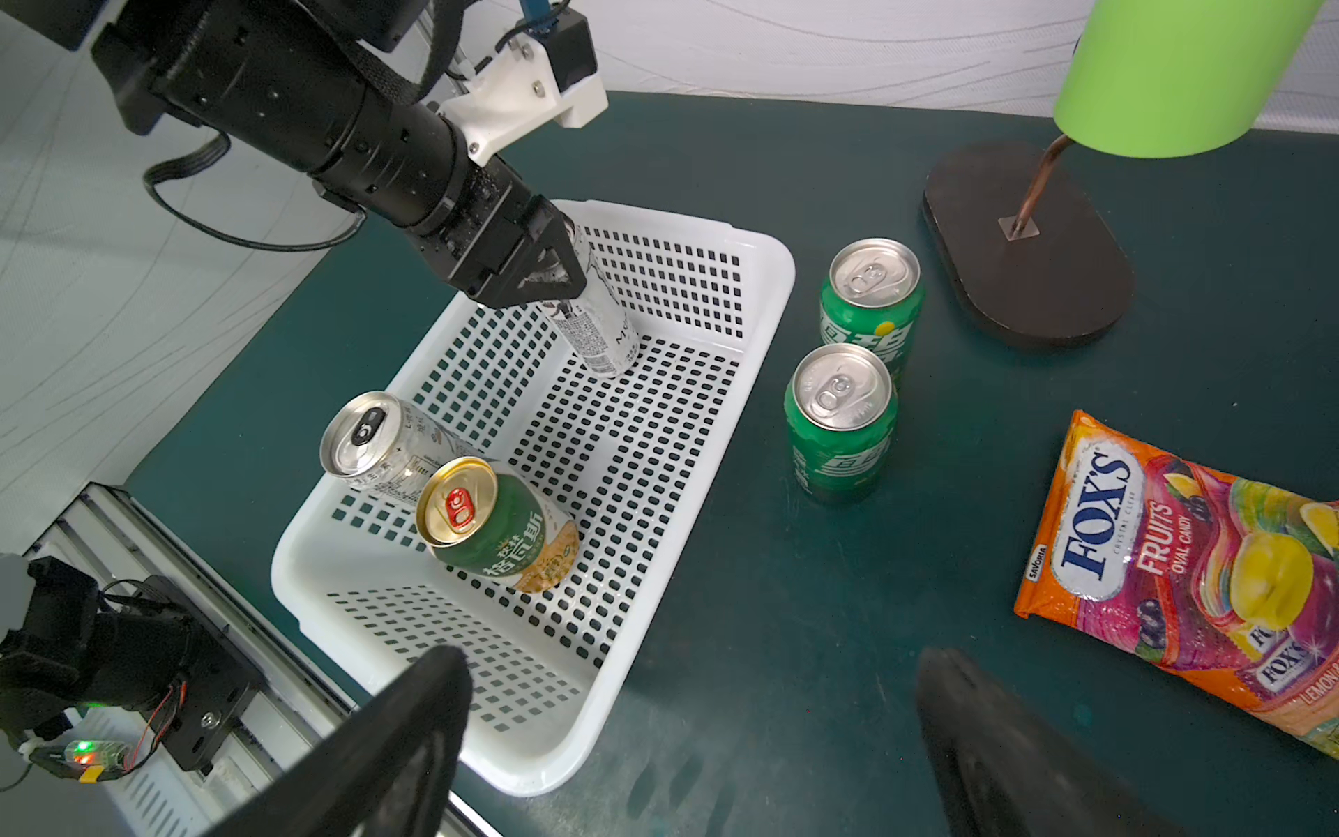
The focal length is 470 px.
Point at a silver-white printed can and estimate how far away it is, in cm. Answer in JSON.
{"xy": [383, 443], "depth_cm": 28.3}
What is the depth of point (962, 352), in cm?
39.5
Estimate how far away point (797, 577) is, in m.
0.343
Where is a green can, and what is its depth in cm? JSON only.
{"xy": [839, 390], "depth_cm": 27.8}
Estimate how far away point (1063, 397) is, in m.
0.360
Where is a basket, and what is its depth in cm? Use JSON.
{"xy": [621, 446], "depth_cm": 42.2}
